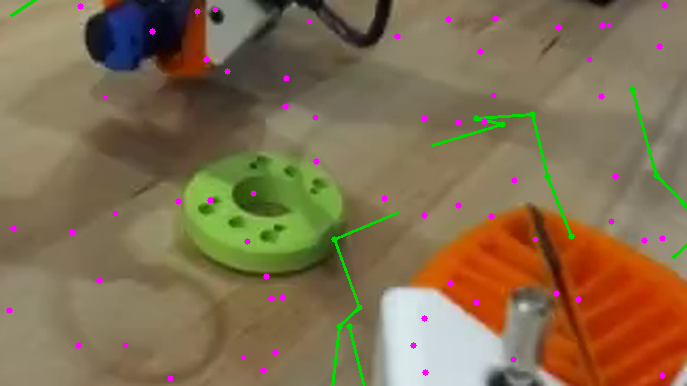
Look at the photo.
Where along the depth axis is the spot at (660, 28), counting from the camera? The depth of the spot at (660, 28) is 76.5 cm.
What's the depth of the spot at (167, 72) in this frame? From where the picture was taken, the spot at (167, 72) is about 53.3 cm away.
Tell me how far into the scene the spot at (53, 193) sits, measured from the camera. The estimated depth of the spot at (53, 193) from the camera is 43.2 cm.
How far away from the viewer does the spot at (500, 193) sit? The camera sees the spot at (500, 193) at a depth of 49.7 cm.
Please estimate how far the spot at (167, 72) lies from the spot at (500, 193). The spot at (167, 72) and the spot at (500, 193) sit about 24.1 cm from each other.
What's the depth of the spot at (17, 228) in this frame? The depth of the spot at (17, 228) is 40.5 cm.
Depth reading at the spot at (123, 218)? The distance between the camera and the spot at (123, 218) comes out to 42.4 cm.
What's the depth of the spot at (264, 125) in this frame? By my estimate, the spot at (264, 125) is 52.0 cm from the camera.
